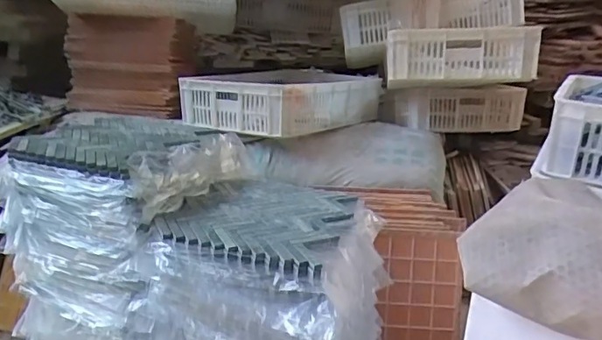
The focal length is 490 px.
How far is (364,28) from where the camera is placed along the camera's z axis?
1342 mm

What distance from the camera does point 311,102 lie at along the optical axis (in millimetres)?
1221

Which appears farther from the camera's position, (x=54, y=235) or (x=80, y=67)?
(x=80, y=67)

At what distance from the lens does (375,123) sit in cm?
143.9

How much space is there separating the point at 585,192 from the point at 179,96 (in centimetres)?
93.5

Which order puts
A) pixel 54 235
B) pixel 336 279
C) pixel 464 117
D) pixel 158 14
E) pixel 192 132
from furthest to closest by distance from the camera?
pixel 464 117
pixel 158 14
pixel 192 132
pixel 54 235
pixel 336 279

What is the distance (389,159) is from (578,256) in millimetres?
756

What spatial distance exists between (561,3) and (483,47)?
18.76 inches

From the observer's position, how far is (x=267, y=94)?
112.8 centimetres

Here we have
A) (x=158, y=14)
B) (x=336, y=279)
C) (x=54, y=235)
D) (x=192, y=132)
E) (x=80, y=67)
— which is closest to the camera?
(x=336, y=279)

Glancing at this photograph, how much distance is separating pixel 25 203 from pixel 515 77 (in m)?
1.197

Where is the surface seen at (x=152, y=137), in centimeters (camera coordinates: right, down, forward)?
(-23.4, -5.2, 77.7)

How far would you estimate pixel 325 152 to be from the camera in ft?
3.966

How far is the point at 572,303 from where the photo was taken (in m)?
0.484

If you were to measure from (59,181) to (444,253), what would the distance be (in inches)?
28.42

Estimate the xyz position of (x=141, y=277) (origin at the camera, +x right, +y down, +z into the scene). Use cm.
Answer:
(-21.0, 14.1, 64.8)

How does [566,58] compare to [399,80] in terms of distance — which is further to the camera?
[566,58]

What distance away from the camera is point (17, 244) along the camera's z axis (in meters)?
0.733

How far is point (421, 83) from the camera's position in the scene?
133.0cm

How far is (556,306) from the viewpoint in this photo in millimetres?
492

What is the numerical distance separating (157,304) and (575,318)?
50.2 centimetres

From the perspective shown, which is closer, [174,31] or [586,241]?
[586,241]

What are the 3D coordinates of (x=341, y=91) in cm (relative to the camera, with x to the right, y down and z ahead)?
(11.1, -21.3, 133.9)
